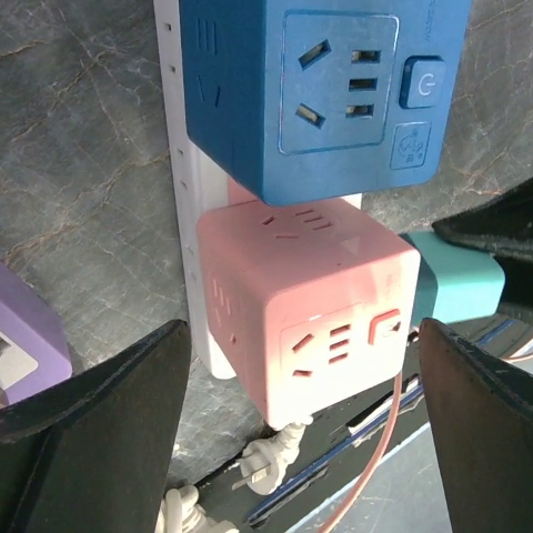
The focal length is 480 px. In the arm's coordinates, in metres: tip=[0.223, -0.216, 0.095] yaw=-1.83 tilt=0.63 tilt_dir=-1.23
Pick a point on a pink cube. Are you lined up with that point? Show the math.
Pink cube: at (309, 269)
Spot straight below the gripper: (302, 327)
Gap right in the image ≈ 0.004 m
Gap up in the image ≈ 0.019 m
Image right, in the arm's axes = (cos(yaw), sin(yaw)) = (cos(-1.83), sin(-1.83)) = (-0.256, -0.967)
Image up, in the arm's axes = (-sin(yaw), cos(yaw)) = (0.967, -0.256)
Move = gap right × image right + gap up × image up = 0.004 × (-0.256, -0.967) + 0.019 × (0.967, -0.256) = (0.017, -0.009) m
Target = tip + move = (0.223, -0.216) + (0.017, -0.009) = (0.240, -0.225) m
Distance to move = √(0.017² + (-0.009)²) = 0.019 m
Lined up (within 0.02 m)? 0.019 < 0.02, so yes
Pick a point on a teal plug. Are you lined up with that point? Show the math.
Teal plug: at (459, 288)
Spot straight below the gripper: (302, 327)
Gap right in the image ≈ 0.078 m
Gap up in the image ≈ -0.016 m (measured parallel to the ground, though from here the point appears above the landing spot)
Image right, in the arm's axes = (cos(yaw), sin(yaw)) = (cos(-1.83), sin(-1.83)) = (-0.256, -0.967)
Image up, in the arm's axes = (-sin(yaw), cos(yaw)) = (0.967, -0.256)
Move = gap right × image right + gap up × image up = 0.078 × (-0.256, -0.967) + (-0.016) × (0.967, -0.256) = (-0.035, -0.071) m
Target = tip + move = (0.223, -0.216) + (-0.035, -0.071) = (0.188, -0.287) m
Distance to move = √((-0.035)² + (-0.071)²) = 0.079 m
Lined up (within 0.02 m)? 0.079 ≥ 0.02, so no
